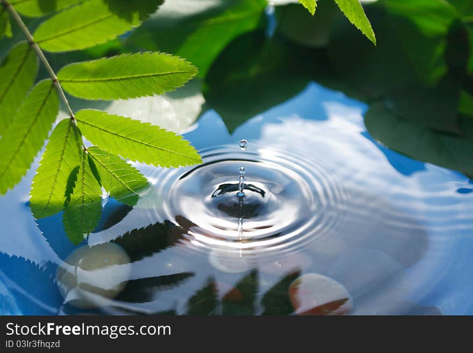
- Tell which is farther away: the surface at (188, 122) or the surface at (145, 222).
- The surface at (188, 122)
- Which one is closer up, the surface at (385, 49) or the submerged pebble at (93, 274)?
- The submerged pebble at (93, 274)
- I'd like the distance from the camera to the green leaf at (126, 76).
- Roughly 271 millimeters
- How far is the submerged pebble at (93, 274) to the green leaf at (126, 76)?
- Roughly 74 millimeters
